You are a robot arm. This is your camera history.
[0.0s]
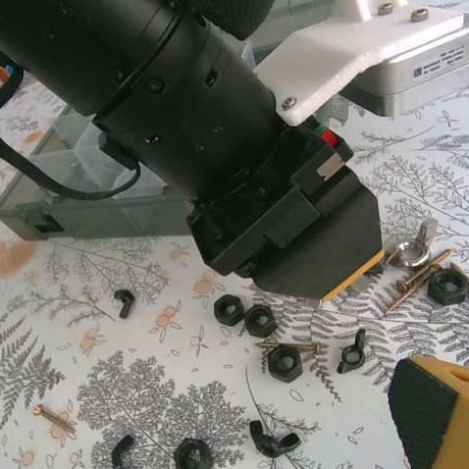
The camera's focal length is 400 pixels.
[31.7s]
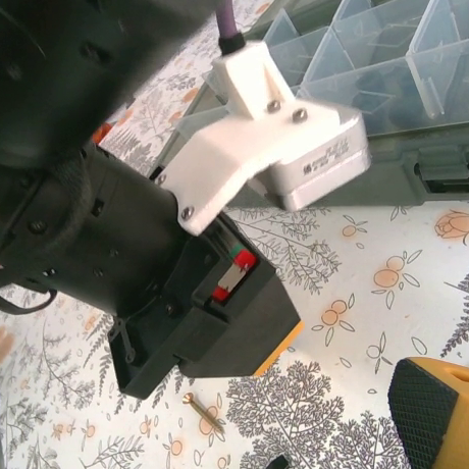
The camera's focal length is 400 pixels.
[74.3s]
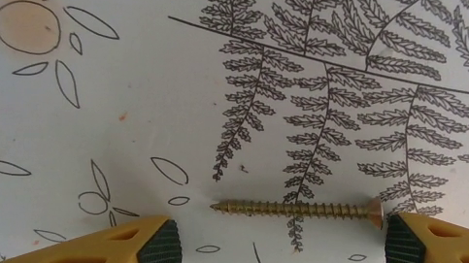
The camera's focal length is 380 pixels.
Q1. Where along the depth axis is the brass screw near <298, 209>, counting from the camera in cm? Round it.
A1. 9 centimetres

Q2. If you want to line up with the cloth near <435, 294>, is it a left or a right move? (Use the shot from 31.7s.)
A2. right

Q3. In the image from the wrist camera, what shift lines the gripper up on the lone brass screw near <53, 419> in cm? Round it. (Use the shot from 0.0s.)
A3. 9 centimetres to the left and 15 centimetres down

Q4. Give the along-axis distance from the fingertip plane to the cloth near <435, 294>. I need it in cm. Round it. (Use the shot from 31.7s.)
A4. 9 centimetres

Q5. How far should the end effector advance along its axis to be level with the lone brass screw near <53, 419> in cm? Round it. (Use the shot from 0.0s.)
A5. 11 centimetres

